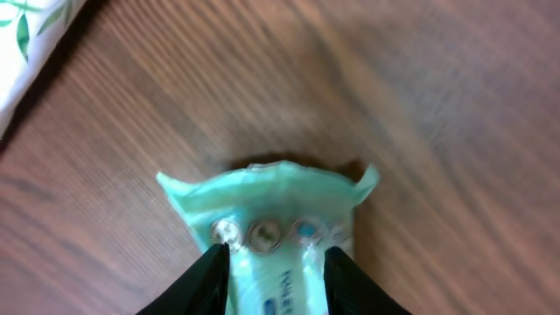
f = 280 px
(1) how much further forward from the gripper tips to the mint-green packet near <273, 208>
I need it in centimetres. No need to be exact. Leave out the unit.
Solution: 2
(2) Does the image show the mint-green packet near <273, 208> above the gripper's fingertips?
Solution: yes
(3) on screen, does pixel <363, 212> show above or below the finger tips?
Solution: above
